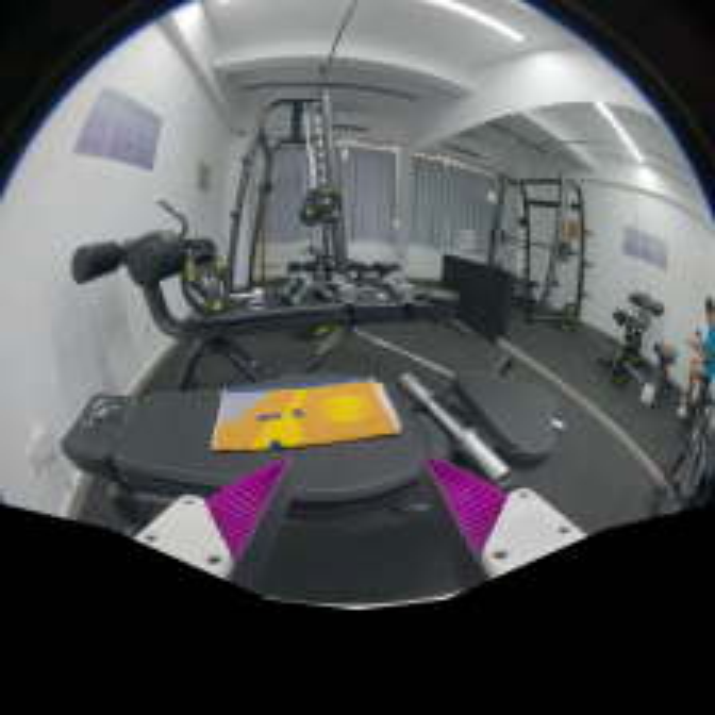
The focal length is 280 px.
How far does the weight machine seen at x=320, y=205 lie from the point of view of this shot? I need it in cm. 203.5 cm.
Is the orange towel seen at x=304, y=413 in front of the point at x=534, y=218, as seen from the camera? Yes.
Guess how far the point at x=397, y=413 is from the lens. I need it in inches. 23.3 in.
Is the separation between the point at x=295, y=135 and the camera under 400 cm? Yes.
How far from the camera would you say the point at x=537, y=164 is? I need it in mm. 3648 mm.
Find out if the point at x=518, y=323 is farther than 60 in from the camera Yes.
